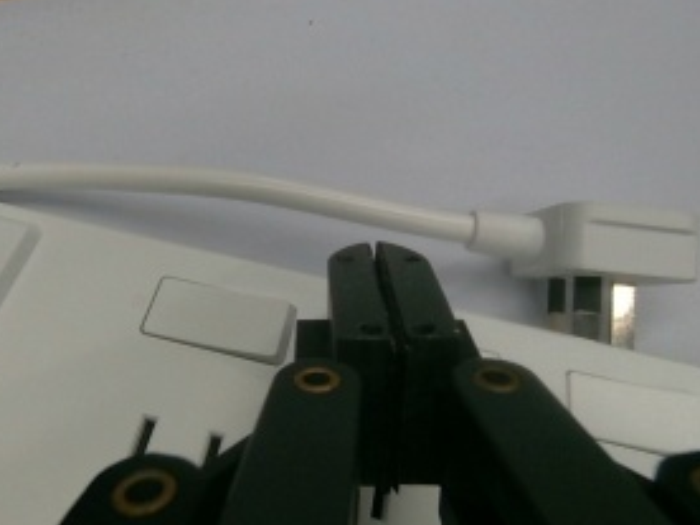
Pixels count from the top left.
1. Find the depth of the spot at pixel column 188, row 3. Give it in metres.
0.206 meters
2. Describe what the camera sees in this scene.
A black gripper with its jaws closed reaches in from the bottom of the view, over a white object with rectangular raised or outlined areas and dark slots. Behind it, a white cable leads to a white connector with metal parts on the right. The background is a plain, pale grey surface.
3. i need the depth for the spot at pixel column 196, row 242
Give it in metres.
0.152 meters
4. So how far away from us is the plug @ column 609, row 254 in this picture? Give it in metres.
0.128 meters
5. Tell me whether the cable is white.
Yes, the cable is white.
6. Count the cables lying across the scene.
One cable.
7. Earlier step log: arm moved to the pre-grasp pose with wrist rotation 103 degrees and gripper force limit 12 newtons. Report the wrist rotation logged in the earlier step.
The logged wrist rotation was 103 degrees.
